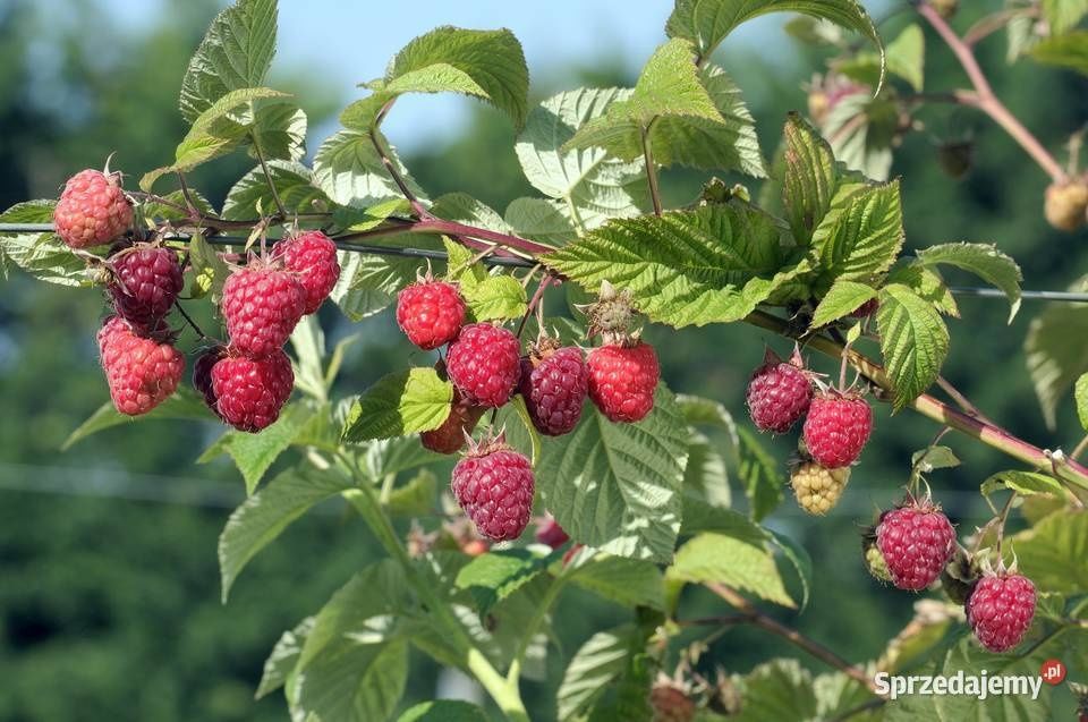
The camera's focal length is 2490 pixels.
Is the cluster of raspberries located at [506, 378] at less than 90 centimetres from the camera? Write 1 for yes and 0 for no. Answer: 1
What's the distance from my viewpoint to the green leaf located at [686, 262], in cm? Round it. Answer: The depth is 64 centimetres.
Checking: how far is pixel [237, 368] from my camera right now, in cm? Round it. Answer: About 63 centimetres.
